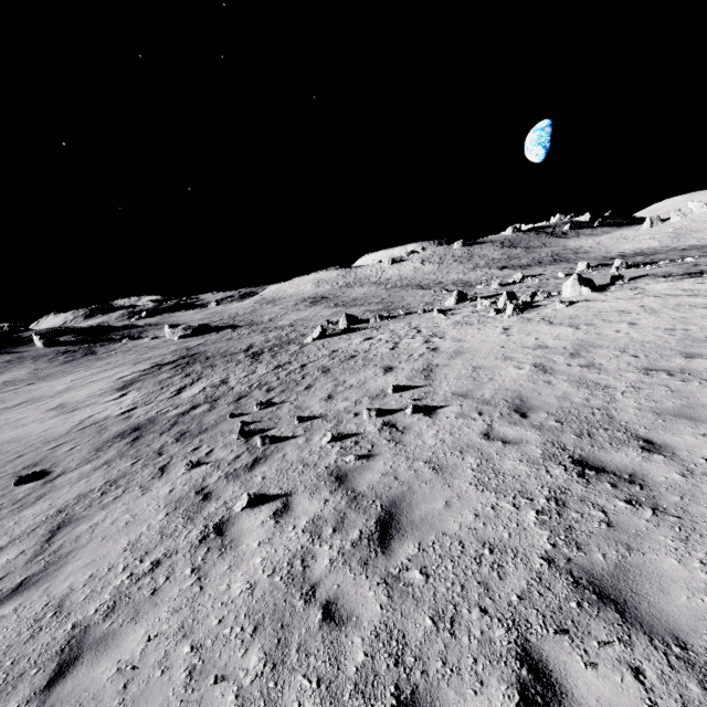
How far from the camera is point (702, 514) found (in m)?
3.98

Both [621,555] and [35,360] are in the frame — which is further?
[35,360]

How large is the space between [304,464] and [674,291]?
605 inches

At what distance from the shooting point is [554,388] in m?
8.06

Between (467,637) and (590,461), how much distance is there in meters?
3.37

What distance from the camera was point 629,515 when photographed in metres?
4.20

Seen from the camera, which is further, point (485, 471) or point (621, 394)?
point (621, 394)

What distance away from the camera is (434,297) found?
44375mm

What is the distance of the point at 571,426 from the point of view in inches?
249

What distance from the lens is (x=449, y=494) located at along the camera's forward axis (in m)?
5.34

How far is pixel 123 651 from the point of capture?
13.0ft

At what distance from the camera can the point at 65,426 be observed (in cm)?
1622

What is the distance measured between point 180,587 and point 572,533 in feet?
16.5

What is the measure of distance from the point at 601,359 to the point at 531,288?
1034 inches

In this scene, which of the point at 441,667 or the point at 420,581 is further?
the point at 420,581

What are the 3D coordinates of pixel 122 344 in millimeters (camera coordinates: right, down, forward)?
(-39056, -1585, 59656)

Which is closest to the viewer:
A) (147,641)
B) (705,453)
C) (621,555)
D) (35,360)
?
(621,555)

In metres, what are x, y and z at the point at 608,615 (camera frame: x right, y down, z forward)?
(2.30, 2.37, 3.19)

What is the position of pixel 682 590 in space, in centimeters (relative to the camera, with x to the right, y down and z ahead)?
(302, 218, 325)

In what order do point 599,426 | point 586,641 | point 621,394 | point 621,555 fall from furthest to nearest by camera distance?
1. point 621,394
2. point 599,426
3. point 621,555
4. point 586,641

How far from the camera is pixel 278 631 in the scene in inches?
149

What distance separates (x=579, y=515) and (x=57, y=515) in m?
9.97

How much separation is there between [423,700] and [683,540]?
3.14 m
